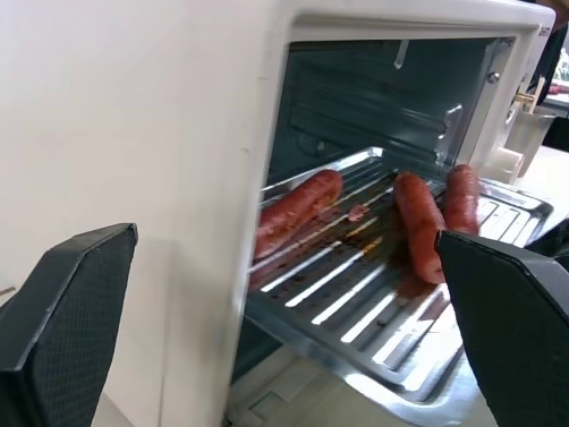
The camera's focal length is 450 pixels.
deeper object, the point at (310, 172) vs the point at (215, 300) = the point at (310, 172)
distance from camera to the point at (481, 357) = 8.6 centimetres
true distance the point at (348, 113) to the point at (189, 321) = 30.5 centimetres
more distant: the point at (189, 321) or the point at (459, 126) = the point at (459, 126)
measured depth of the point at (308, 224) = 28.3 centimetres
